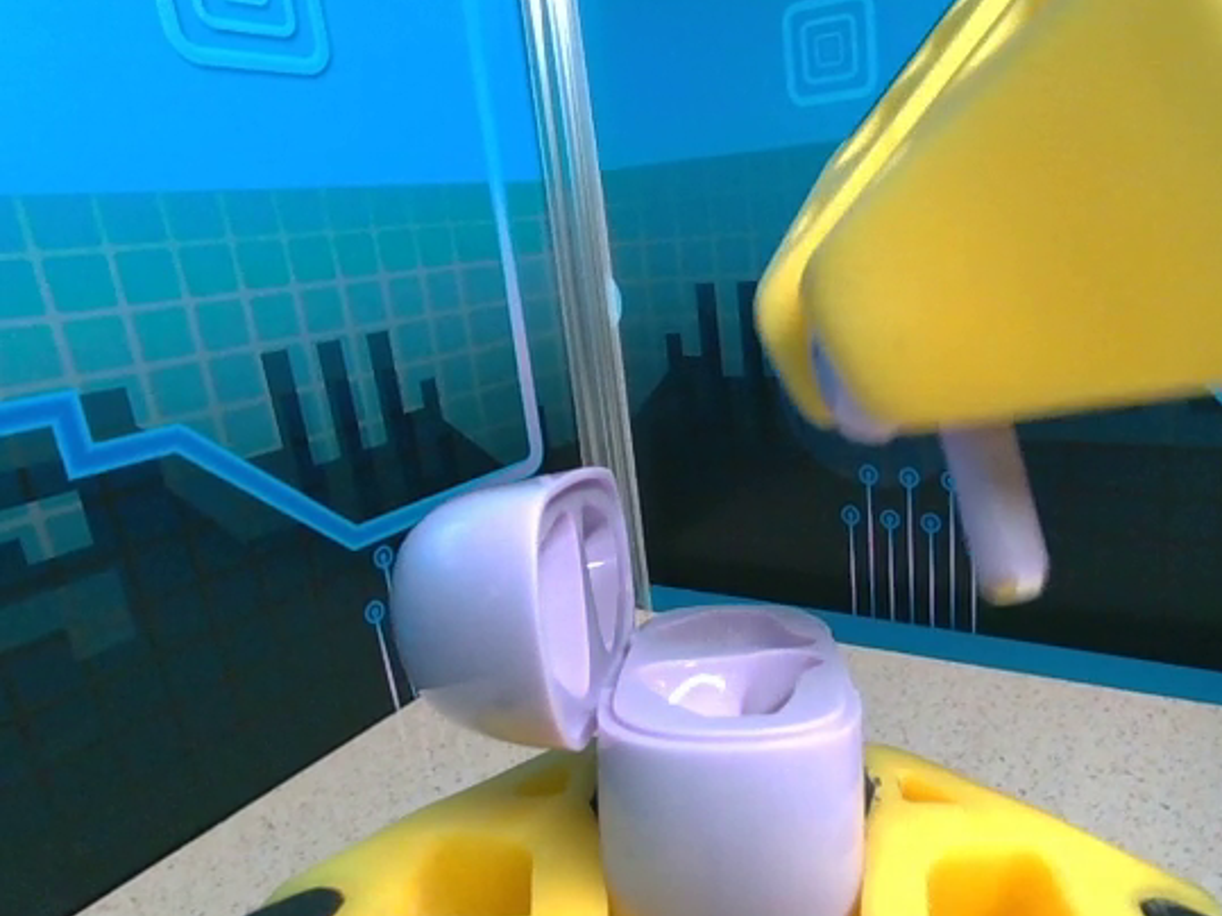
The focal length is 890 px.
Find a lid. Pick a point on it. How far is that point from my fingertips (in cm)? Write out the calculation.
Where the fingertips would meet: pixel (737, 801), depth ≈ 9.3 cm
Lid: pixel (511, 579), depth ≈ 6.4 cm
Ahead = object depth − fingertip depth = 6.4 − 9.3 = -2.9 cm
Right of the fingertips ≈ -1.7 cm
Down from the fingertips ≈ -2.7 cm
Total distance = √(ahead² + right² + down²) = √((-2.9)² + (-1.7)² + (-2.7)²) = 4.3 cm
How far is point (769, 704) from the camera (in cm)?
6.8
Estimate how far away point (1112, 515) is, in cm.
67.4
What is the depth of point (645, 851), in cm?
6.0
